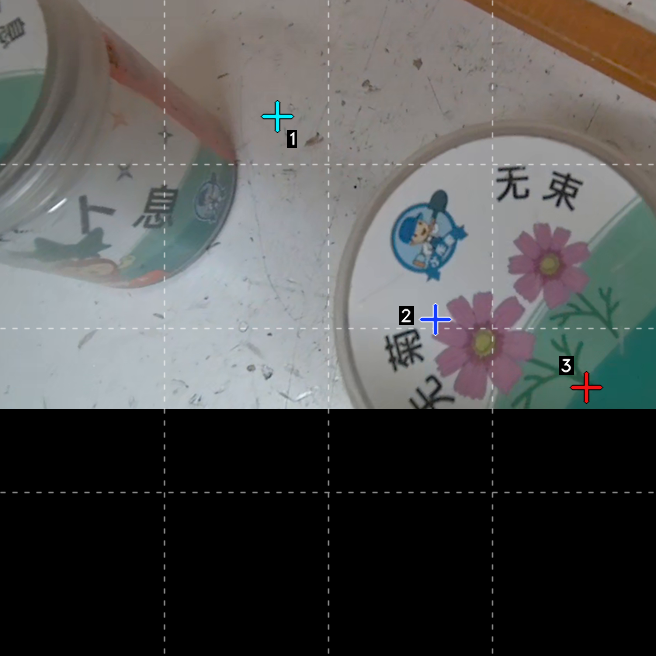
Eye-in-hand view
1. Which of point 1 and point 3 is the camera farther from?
Point 1
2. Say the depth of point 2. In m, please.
0.115 m
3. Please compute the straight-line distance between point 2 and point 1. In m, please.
0.155 m
